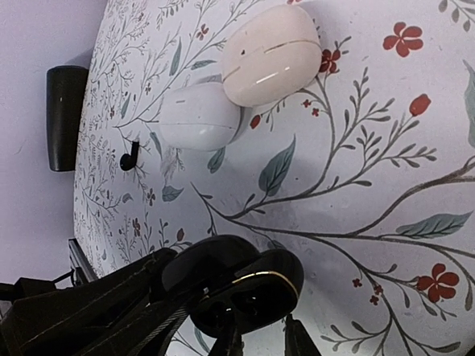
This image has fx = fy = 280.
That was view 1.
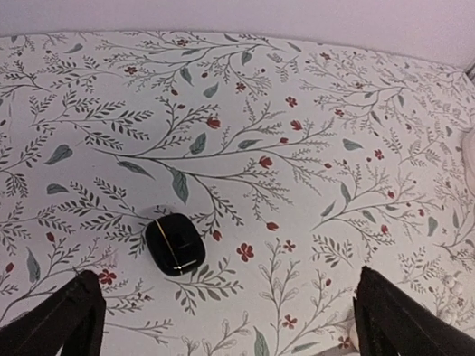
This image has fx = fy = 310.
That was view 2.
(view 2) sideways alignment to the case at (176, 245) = Left 4.4 cm
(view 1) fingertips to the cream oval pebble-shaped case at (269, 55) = Right 0.3 cm, up 9.4 cm, forward 5.7 cm
